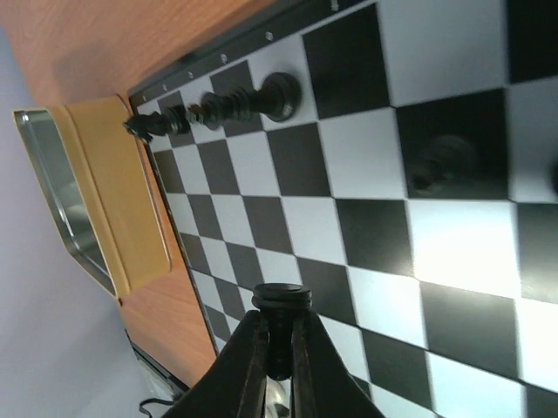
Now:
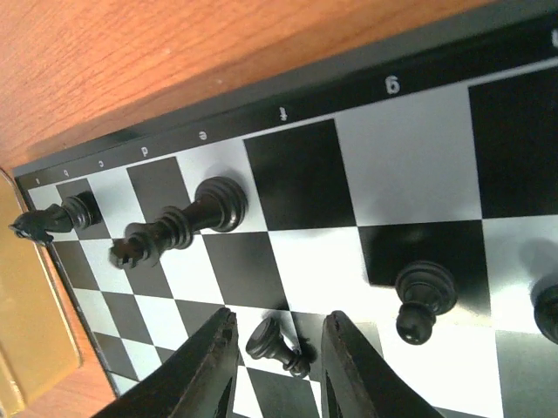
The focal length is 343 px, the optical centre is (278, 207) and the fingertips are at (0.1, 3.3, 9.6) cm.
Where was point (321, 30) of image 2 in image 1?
out of view
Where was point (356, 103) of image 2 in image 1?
out of view
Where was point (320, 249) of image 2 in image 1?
[362, 133]
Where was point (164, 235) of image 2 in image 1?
[228, 106]
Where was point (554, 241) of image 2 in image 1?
out of view
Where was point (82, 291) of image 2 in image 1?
[173, 195]
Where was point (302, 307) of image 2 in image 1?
[344, 192]
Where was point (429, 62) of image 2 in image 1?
out of view
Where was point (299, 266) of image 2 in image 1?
[343, 152]
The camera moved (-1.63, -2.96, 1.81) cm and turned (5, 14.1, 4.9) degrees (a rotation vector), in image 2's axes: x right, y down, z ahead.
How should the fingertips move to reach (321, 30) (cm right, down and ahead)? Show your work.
In image 1: out of view, so can't triangulate
Depth: about 10.1 cm
Right of the camera = (x - centre x) * depth / focal length = (321 - 278) * 10.1 / 343 = 1.3 cm
Down from the camera = (y - centre y) * depth / focal length = (30 - 207) * 10.1 / 343 = -5.2 cm
From the fingertips = (right, down, depth) - fingertips = (1.3, -5.2, 10.1) - (0.1, 3.3, 9.6) = (1.2, -8.5, 0.5) cm
Would the fingertips close on that exact spot? no
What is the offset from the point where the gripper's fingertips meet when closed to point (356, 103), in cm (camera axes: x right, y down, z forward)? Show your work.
In image 1: out of view, so can't triangulate
Depth: about 8.7 cm
Right of the camera = (x - centre x) * depth / focal length = (356 - 278) * 8.7 / 343 = 2.0 cm
Down from the camera = (y - centre y) * depth / focal length = (103 - 207) * 8.7 / 343 = -2.6 cm
From the fingertips = (right, down, depth) - fingertips = (2.0, -2.6, 8.7) - (0.1, 3.3, 9.6) = (1.9, -5.9, -0.9) cm
Would the fingertips close on that exact spot? no
